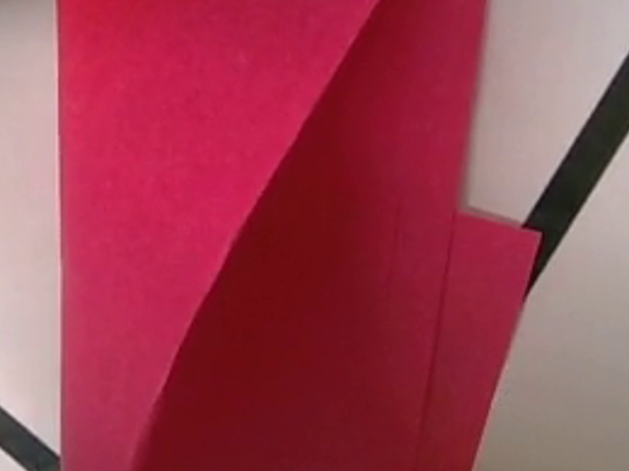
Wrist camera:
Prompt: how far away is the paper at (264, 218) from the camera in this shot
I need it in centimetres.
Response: The distance between the lens and the paper at (264, 218) is 10.1 cm.

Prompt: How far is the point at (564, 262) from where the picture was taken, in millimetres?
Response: From the viewpoint of this photo, the point at (564, 262) is 100 mm away.

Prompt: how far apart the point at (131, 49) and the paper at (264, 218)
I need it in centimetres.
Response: The paper at (264, 218) lies at a distance from the point at (131, 49) of about 2.2 cm.

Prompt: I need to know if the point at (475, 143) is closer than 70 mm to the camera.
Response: No.

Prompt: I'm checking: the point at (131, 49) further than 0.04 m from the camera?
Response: Yes.

